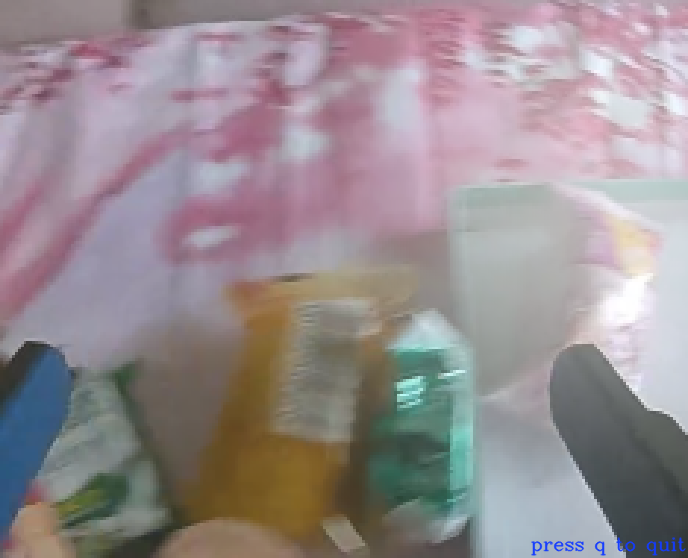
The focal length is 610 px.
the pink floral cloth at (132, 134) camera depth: 292 millimetres.
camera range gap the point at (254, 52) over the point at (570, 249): 110 millimetres.
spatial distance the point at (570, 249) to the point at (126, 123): 228 millimetres.
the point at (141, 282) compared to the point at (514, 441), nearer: The point at (514, 441).
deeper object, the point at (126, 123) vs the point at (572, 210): The point at (126, 123).
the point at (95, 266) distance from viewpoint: 258 millimetres.
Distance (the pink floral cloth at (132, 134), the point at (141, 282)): 88 millimetres.
